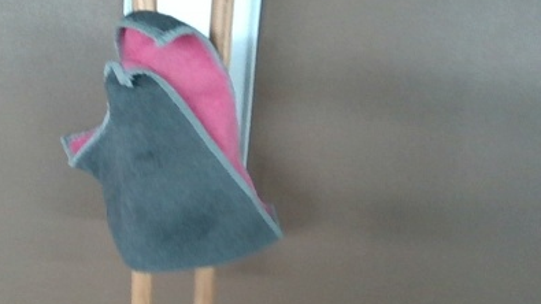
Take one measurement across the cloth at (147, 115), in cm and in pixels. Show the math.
True size ≈ 15.8 cm
Edge pixels: (118, 28), (198, 265)
Size in the image = sqrt((198 - 118)^2 + (265 - 28)^2) = 250 px
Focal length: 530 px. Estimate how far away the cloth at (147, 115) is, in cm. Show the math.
Depth = focal length * true size / size in the image = 530 * 15.8 / 250 = 33.5 cm
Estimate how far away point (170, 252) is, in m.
0.340
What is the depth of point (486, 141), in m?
0.438
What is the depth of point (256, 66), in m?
0.432
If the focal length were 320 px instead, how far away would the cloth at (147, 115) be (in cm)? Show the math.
Depth = focal length * true size / size in the image = 320 * 15.8 / 250 = 20.2 cm
